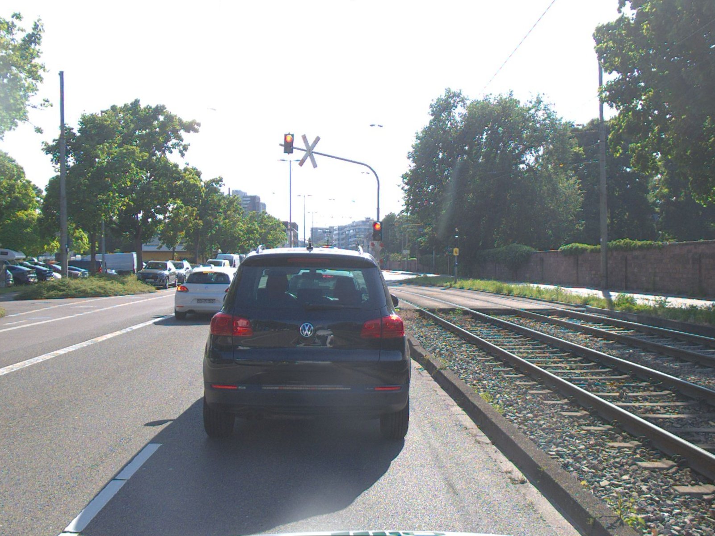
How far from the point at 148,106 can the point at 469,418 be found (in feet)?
149

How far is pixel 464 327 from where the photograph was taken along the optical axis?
1821 centimetres

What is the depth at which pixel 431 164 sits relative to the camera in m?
71.3

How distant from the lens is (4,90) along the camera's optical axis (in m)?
19.7

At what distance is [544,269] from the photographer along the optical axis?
4797 cm

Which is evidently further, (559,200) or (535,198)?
(559,200)

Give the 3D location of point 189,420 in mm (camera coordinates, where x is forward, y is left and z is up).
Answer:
(6966, 1624, -1405)

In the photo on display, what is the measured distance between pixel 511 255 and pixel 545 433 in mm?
48419

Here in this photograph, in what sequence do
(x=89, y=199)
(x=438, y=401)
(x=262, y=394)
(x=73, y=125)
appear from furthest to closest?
(x=73, y=125), (x=89, y=199), (x=438, y=401), (x=262, y=394)

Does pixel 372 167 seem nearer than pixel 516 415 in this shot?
No

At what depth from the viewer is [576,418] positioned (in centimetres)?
735

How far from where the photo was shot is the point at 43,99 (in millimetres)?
23451

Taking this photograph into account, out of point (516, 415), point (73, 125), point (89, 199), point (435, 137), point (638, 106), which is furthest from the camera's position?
point (435, 137)

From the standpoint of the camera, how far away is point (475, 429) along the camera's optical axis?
23.1 feet

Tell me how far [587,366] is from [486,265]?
5525 cm

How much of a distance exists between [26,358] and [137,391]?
12.6ft

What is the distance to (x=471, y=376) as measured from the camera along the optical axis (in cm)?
1001

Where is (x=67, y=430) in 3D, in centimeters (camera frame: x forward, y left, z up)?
(657, 265, -141)

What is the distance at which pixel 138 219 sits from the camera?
50507 mm

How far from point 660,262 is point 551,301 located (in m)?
7.49

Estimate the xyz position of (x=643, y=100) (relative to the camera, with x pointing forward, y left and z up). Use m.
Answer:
(26.89, -10.63, 5.92)

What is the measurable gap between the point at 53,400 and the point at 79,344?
5633 millimetres
